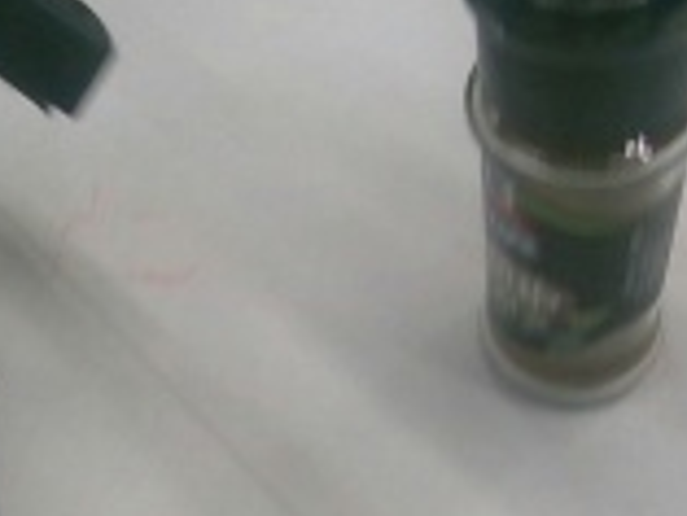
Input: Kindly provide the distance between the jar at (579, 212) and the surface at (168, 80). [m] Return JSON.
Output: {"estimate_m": 0.183}
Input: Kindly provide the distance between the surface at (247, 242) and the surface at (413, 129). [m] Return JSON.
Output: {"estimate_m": 0.060}
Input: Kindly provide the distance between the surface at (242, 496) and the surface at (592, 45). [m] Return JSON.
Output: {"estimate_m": 0.127}
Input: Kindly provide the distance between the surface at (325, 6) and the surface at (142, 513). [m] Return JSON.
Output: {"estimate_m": 0.184}
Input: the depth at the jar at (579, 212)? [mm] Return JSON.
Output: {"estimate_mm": 167}
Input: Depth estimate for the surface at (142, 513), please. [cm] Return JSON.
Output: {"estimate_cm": 21.6}
